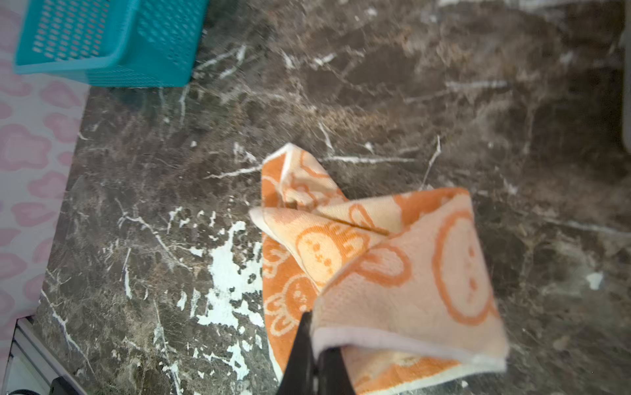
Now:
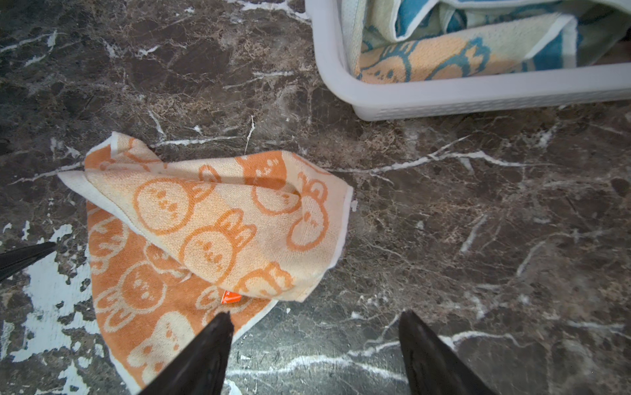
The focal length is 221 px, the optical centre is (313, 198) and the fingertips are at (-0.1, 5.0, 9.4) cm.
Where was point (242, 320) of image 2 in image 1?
[406, 376]
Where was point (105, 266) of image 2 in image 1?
[274, 271]
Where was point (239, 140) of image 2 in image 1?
[418, 164]
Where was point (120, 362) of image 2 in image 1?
[278, 365]
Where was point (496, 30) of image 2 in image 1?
out of view
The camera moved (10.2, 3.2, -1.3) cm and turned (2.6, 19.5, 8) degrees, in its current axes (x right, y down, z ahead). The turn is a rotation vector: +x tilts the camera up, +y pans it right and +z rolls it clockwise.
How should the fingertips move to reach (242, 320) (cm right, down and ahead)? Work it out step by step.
In image 1: (406, 376)
Lens distortion: small
With the camera's turn undone = (406, 376) rotated by (-2.6, -19.5, -8) degrees = (350, 366)
Parallax in x = 350 − 242 = 108 px
Pixels from centre = 350 − 313 = 37 px
Depth = (focal length × move right − pixels from centre × move ahead) ÷ parallax = (221 × 10.2 − 37 × (-1.3)) ÷ 108 = (2254.2 − (-48.1)) ÷ 108 = 2302.3 ÷ 108 = 21.3 cm
Right of the camera ≈ -6.9 cm
Down from the camera ≈ 11.0 cm
From the fingertips = (right, down, depth) − fingertips = (-6.9, 11.0, 21.3) − (-0.1, 5.0, 9.4) = (-6.8, 6.0, 11.9) cm
If I closed now, would that point be between the fingertips? no
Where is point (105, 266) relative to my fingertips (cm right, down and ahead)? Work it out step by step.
In image 1: (274, 271)
Lens distortion: small
With the camera's turn undone = (274, 271) rotated by (-2.6, -19.5, -8) degrees = (200, 303)
Parallax in x = 200 − 105 = 95 px
Pixels from centre = 200 − 313 = -113 px
Depth = (focal length × move right − pixels from centre × move ahead) ÷ parallax = (221 × 10.2 − (-113) × (-1.3)) ÷ 95 = (2254.2 − 146.9) ÷ 95 = 2107.3 ÷ 95 = 22.2 cm
Right of the camera ≈ -21.0 cm
Down from the camera ≈ 6.4 cm
From the fingertips = (right, down, depth) − fingertips = (-21.0, 6.4, 22.2) − (-0.1, 5.0, 9.4) = (-20.9, 1.4, 12.8) cm
If I closed now, would that point be between the fingertips? no
